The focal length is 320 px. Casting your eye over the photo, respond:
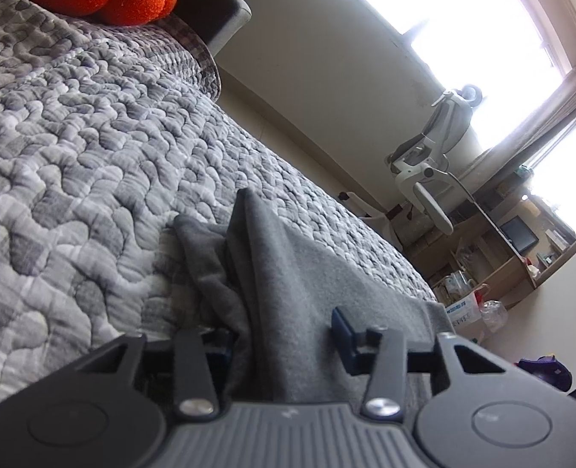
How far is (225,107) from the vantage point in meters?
1.702

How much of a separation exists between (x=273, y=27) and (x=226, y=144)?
1913mm

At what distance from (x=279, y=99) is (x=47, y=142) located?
6.818 ft

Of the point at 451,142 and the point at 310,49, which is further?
the point at 310,49

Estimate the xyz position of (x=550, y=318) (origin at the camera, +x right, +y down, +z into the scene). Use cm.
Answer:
(157.9, 49.6, 137.3)

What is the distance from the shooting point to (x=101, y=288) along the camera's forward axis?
11.1 cm

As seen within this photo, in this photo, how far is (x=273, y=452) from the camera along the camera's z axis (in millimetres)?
45

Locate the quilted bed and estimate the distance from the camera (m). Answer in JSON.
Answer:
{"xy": [81, 179], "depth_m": 0.133}

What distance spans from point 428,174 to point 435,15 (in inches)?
50.78

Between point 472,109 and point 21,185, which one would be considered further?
point 472,109

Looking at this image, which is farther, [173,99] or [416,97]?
[416,97]

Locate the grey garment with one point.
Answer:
[294,281]

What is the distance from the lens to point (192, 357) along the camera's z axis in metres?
0.081

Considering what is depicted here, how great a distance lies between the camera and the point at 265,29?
174.6 centimetres

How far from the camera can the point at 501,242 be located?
1.938m

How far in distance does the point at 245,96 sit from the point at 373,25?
3.320 ft

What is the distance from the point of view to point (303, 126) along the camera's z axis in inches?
83.96

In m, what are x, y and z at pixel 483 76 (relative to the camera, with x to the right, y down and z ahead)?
(1.501, -1.227, 1.890)

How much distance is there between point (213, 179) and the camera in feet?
0.777
